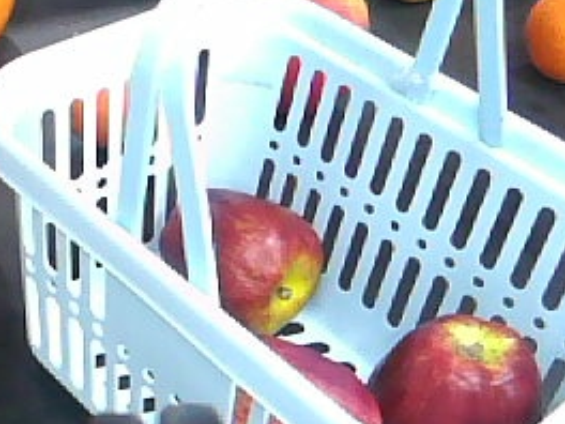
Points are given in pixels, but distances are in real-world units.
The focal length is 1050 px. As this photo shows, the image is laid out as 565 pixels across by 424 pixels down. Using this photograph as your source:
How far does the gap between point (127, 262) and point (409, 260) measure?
7.95 inches

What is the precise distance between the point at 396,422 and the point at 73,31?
1.438ft

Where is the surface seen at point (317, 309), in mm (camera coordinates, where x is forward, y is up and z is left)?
(574, -53, -18)

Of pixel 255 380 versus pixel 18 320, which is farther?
pixel 18 320

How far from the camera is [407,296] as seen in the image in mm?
559

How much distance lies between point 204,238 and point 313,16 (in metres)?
0.209

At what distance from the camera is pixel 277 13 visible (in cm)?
53.2

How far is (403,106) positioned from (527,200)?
7.2cm

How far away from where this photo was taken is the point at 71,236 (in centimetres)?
39.1

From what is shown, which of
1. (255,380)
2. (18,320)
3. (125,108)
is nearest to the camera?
(255,380)

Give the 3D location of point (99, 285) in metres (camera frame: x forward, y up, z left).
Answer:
(0.425, -0.031, 0.075)

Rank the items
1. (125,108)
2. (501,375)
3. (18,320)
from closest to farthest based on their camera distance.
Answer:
(501,375)
(125,108)
(18,320)

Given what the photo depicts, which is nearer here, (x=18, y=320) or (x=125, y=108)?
(x=125, y=108)

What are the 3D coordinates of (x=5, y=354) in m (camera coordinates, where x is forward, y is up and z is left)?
(0.519, -0.073, 0.140)

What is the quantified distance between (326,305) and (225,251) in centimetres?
8.5

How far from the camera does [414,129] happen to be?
50.0 centimetres

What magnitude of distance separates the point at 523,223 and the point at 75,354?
0.674 feet

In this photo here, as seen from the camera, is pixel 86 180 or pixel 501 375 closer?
pixel 501 375

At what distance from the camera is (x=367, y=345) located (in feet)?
1.828

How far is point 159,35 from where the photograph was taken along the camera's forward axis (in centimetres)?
32.5

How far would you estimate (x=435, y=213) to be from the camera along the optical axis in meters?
0.590

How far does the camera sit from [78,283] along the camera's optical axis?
433 mm

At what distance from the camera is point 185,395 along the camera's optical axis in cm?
40.0
